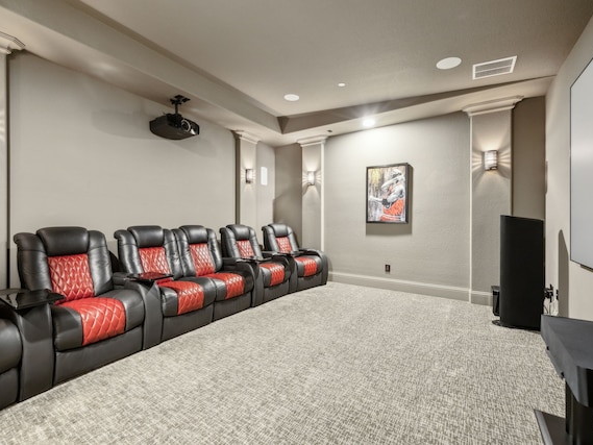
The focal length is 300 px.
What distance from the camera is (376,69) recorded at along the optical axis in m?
3.67

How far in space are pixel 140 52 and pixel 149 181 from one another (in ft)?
5.20

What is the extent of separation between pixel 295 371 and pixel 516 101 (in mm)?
4502

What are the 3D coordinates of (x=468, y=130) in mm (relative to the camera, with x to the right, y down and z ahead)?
(2554, -1367, 4635)

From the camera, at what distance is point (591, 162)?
2.19 meters

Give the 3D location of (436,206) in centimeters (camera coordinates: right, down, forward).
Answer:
(221, -25, 491)

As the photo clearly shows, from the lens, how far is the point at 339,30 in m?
2.92

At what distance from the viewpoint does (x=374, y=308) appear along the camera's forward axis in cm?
412

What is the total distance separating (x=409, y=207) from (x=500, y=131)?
5.29 ft

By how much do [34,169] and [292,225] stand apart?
173 inches

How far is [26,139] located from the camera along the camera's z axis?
2865 mm

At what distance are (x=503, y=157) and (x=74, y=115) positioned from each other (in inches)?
215

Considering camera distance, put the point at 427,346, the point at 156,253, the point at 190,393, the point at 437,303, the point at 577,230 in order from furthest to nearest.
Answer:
the point at 437,303
the point at 156,253
the point at 427,346
the point at 577,230
the point at 190,393

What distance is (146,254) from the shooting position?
3.48 metres

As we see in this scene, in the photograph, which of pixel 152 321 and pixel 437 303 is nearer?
pixel 152 321

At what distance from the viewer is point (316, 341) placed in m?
2.98

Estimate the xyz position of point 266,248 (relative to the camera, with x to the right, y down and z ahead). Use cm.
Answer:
(-56, 48, 546)

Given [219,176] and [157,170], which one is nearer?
[157,170]

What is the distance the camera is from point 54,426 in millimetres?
1680

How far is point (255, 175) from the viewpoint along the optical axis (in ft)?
19.8

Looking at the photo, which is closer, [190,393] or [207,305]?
[190,393]

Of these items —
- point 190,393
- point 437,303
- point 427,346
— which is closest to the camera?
point 190,393

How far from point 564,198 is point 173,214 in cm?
469
